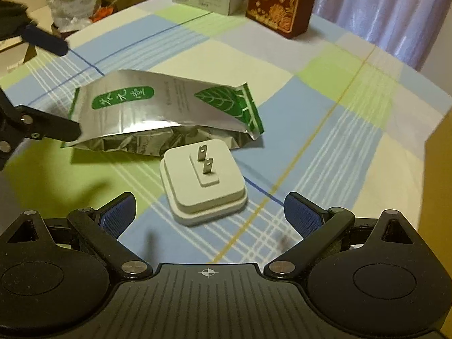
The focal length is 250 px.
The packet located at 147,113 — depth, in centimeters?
21.2 cm.
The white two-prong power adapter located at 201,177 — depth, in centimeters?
18.7 cm.
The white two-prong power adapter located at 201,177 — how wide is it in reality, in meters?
0.060 m.
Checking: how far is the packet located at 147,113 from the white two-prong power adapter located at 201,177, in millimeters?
73 mm.
